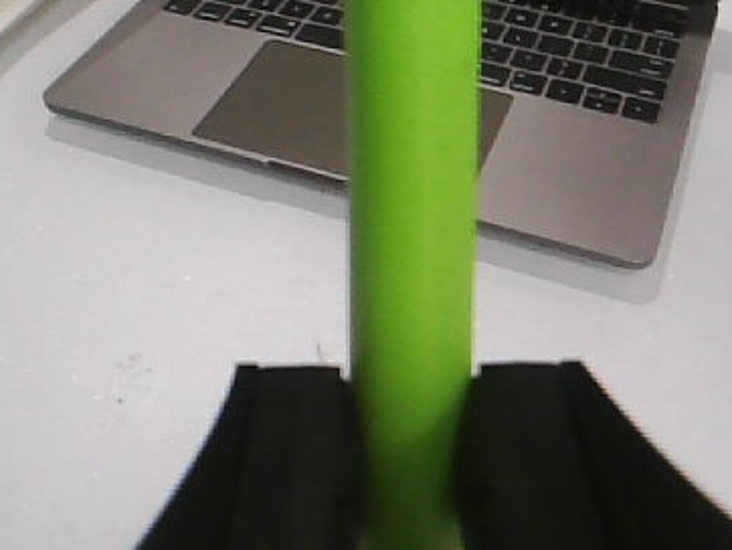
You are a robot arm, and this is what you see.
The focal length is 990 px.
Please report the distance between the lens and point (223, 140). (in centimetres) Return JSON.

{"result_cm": 46.6}

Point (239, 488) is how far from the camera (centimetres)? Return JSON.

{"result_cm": 9.5}

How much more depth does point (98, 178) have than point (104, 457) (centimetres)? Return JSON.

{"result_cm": 9.7}

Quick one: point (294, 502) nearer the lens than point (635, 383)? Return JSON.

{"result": true}

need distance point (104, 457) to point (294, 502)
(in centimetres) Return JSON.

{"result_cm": 29.3}

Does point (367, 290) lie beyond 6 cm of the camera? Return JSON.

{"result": true}

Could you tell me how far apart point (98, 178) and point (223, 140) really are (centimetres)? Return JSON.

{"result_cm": 6.0}

